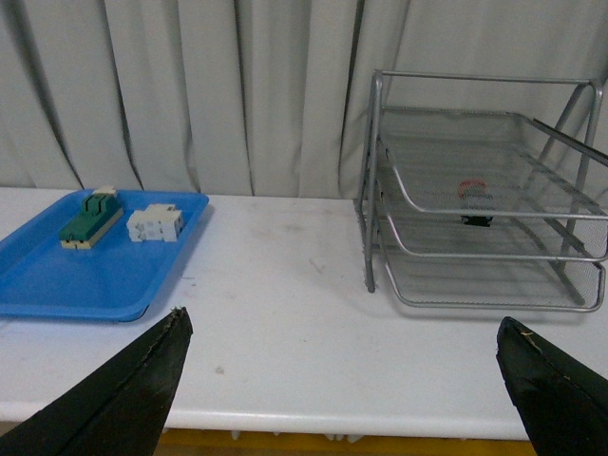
Work out how far the point at (476,95) is from the camera's viewpoint.
Around 0.62 metres.

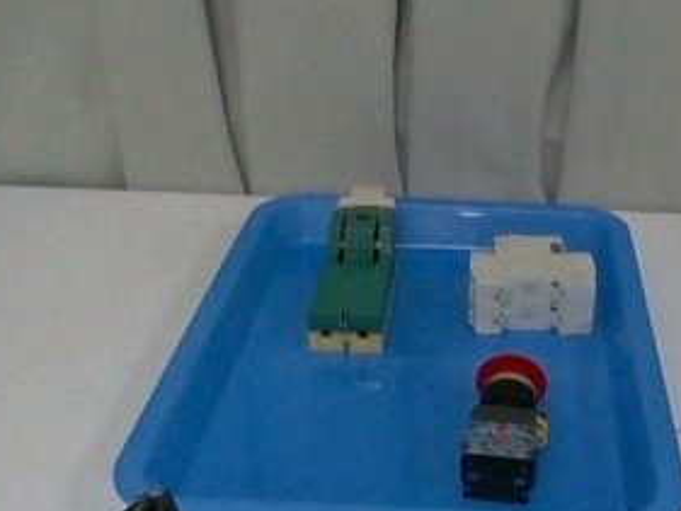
Work out how far the point at (573,243) is from the camera's viewpoint.
Around 0.66 metres.

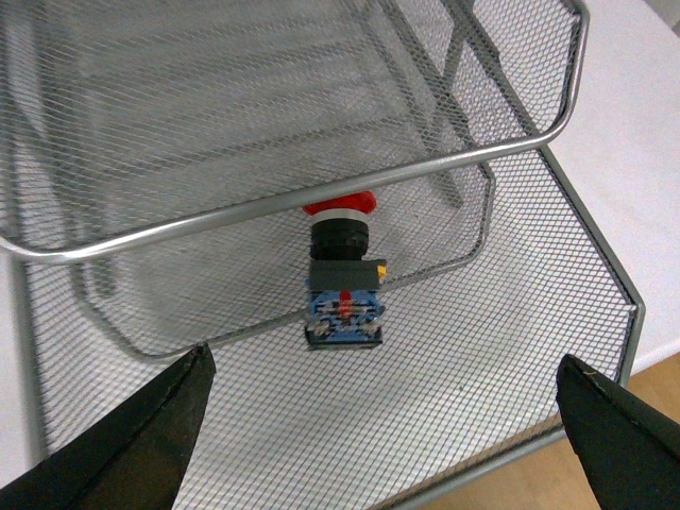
Work out how far the point at (442,166) is from the camera's viewpoint.
Around 0.17 metres.

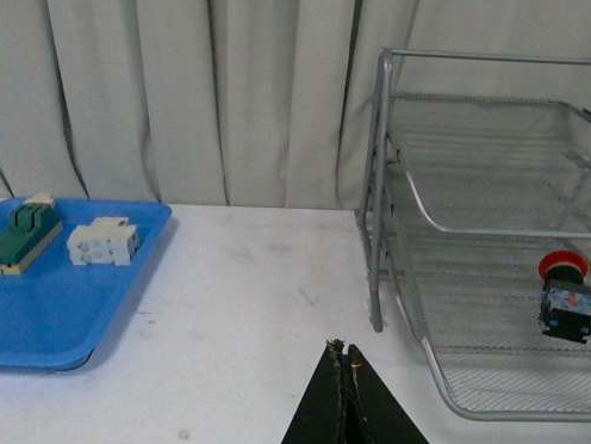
Work out how far the point at (386,443) is from the camera's viewpoint.
Around 0.07 metres.

